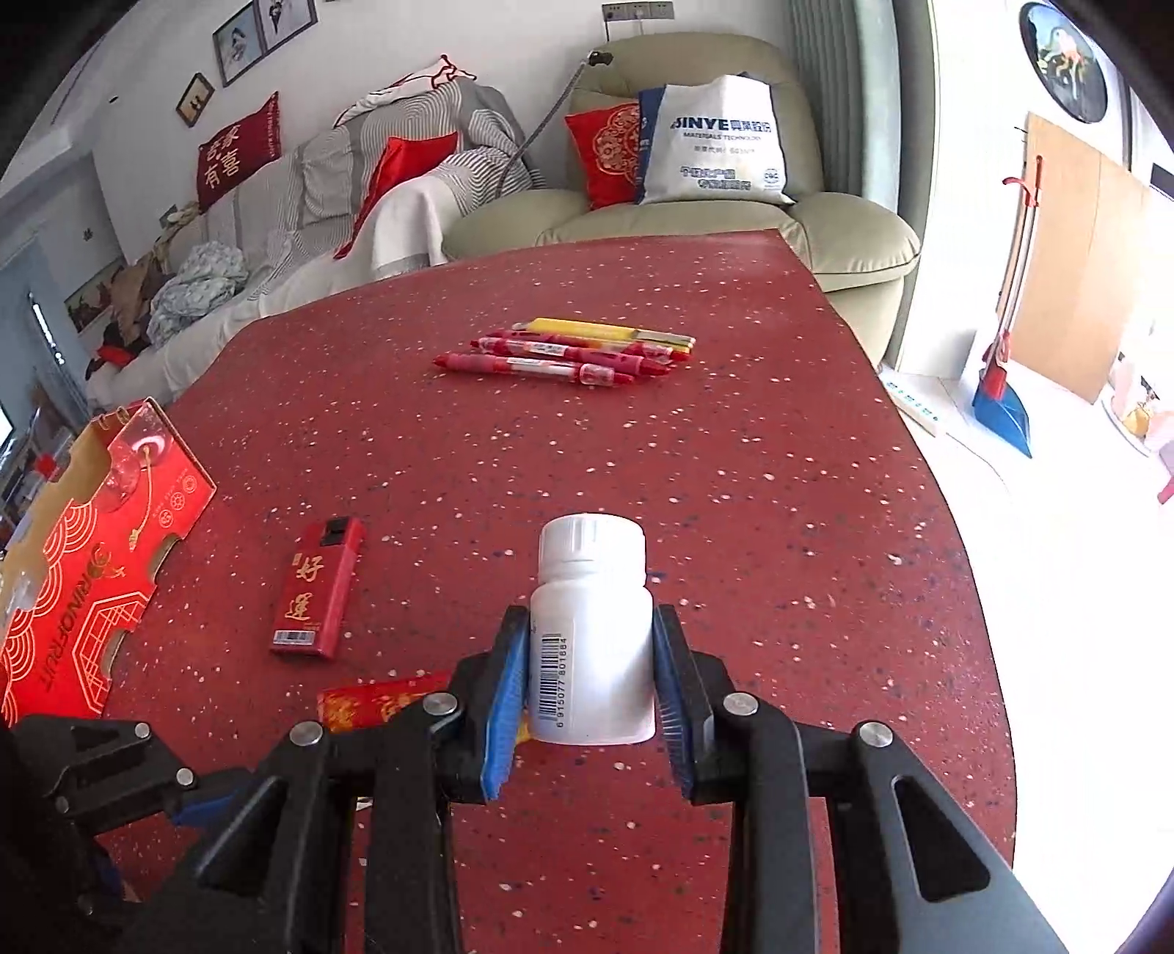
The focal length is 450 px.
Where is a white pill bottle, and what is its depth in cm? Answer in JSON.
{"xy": [591, 630], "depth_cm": 9.7}
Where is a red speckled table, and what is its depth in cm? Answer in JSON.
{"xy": [734, 456], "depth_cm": 19.3}
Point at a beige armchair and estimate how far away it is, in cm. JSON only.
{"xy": [690, 219], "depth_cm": 72.2}
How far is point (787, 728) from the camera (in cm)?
7.0
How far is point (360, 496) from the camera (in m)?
0.21
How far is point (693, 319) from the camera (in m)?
0.28
